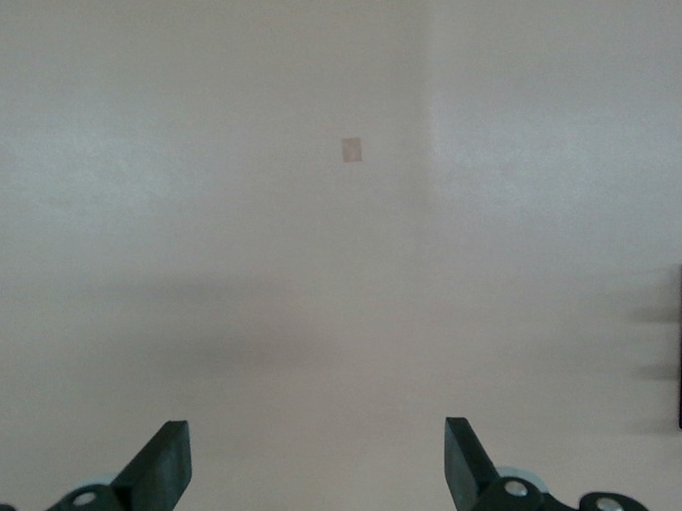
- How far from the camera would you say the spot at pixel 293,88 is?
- 547 millimetres
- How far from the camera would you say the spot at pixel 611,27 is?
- 522 millimetres
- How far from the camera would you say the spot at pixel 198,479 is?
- 598 millimetres
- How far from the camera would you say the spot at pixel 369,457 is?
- 583 millimetres
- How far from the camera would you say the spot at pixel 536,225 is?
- 546 millimetres
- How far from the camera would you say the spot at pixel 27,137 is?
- 569 millimetres
